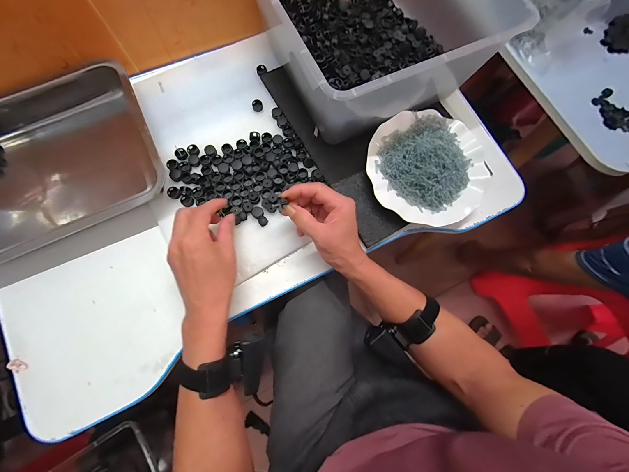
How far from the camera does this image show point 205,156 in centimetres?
41.6

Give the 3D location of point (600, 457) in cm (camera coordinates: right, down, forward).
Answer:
(24.2, 18.7, 22.7)

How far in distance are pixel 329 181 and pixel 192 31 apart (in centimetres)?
33.6

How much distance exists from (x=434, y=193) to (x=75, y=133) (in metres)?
0.571

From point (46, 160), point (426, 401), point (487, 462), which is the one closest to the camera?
point (487, 462)

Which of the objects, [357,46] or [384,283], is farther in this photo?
[357,46]

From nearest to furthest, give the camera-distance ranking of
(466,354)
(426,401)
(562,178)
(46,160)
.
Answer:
(466,354) < (426,401) < (46,160) < (562,178)

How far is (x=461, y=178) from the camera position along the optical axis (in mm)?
402

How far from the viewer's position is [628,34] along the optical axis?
44.1 centimetres

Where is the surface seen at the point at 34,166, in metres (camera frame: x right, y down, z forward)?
(-0.438, -0.108, 0.421)

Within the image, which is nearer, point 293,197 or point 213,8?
point 293,197

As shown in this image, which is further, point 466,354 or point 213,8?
point 213,8

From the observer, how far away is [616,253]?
20.53 inches

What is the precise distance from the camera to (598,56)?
1.497ft

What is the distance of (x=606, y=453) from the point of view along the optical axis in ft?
0.747

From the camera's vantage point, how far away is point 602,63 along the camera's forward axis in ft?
1.499

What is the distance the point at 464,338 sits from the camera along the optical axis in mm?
352

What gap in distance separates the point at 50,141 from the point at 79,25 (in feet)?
0.591

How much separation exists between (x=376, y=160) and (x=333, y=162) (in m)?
0.067

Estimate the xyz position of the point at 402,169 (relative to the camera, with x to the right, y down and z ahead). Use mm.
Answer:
(130, -99, 398)

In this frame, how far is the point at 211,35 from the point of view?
45.5 centimetres

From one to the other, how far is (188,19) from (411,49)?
1.207 feet

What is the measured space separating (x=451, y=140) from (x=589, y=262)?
0.440 metres
